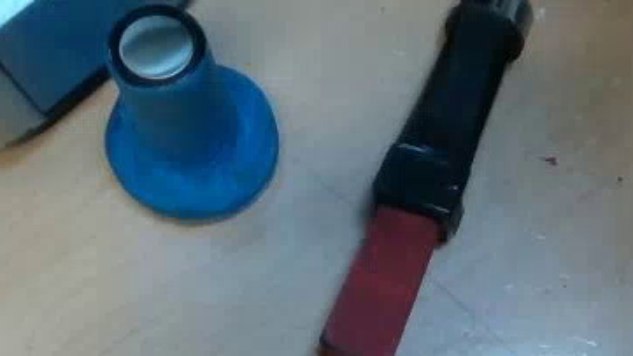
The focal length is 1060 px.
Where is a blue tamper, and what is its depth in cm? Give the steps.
Location: (192, 141)
Opposite edges: (116, 176), (229, 69)
Size in the image = √((229 - 116)² + (176 - 69)²) = 156 px
Actual size ≈ 4.7 cm
Distance from the camera = focal length × actual size / size in the image = 1060 × 4.7 / 156 = 31.9 cm
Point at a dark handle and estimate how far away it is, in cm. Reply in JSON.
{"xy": [425, 170], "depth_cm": 31.2}
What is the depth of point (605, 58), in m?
0.357
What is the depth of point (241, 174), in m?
0.320
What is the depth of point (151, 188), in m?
0.315
